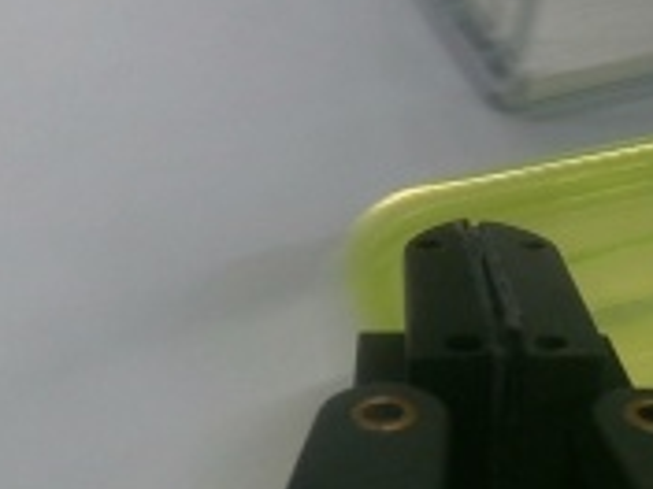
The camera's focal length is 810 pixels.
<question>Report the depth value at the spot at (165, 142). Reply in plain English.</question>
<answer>The distance from the camera to the spot at (165, 142) is 24.3 centimetres.</answer>
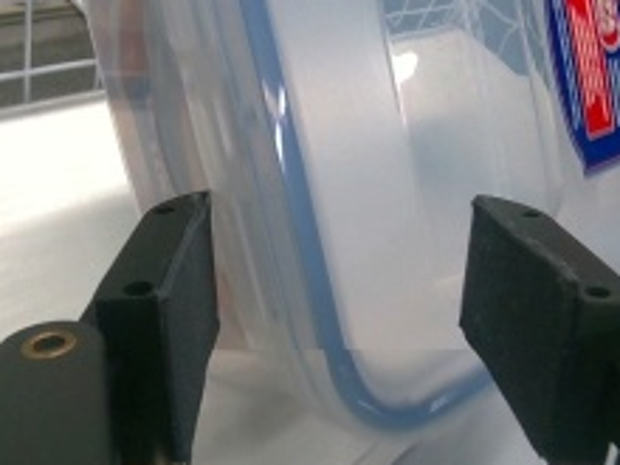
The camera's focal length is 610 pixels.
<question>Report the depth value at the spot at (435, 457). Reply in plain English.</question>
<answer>The distance from the camera to the spot at (435, 457) is 39.5 centimetres.</answer>
